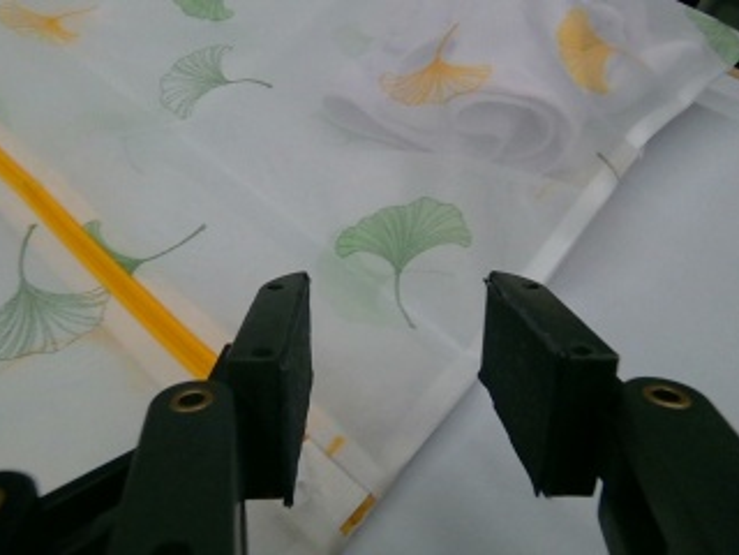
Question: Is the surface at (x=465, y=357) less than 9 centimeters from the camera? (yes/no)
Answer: No.

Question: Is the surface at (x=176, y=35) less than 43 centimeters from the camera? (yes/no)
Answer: Yes.

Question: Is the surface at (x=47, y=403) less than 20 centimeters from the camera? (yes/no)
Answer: Yes.

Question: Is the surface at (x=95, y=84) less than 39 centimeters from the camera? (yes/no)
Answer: Yes.

